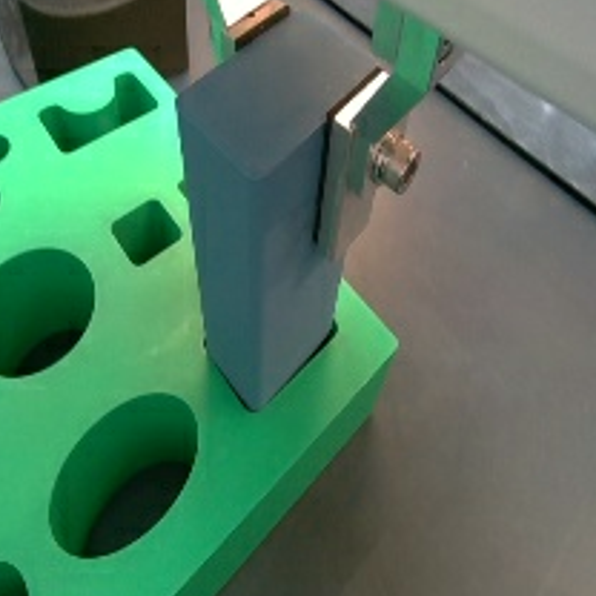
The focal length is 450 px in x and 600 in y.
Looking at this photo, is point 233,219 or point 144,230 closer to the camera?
point 233,219

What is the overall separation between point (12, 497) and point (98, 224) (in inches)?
3.95

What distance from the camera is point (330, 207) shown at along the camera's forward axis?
125 millimetres

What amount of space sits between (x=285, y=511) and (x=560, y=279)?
223mm

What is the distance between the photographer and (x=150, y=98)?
0.270 metres

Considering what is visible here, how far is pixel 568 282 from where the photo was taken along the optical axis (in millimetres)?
307

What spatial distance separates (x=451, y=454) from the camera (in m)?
0.236

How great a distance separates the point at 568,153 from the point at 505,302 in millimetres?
131

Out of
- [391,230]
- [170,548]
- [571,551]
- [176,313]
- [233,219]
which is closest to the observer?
[233,219]

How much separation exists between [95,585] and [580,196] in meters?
0.369

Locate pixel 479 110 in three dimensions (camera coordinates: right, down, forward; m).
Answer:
(0.152, -0.118, 0.382)

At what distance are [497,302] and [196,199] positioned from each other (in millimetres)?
225

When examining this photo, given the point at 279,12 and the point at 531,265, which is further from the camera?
the point at 531,265

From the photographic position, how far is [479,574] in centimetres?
21.0

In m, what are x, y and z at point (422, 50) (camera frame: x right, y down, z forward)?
(0.027, -0.040, 0.097)

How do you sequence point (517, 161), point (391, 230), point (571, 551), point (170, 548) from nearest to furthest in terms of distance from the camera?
1. point (170, 548)
2. point (571, 551)
3. point (391, 230)
4. point (517, 161)

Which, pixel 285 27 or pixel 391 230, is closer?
pixel 285 27

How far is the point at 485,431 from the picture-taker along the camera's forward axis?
246mm

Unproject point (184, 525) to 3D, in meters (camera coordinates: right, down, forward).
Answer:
(-0.039, 0.058, 0.152)

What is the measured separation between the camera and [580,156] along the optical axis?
35.1cm

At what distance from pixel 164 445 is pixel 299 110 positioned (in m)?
0.136

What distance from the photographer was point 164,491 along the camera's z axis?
20.5 cm

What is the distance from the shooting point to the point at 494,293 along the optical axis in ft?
0.964
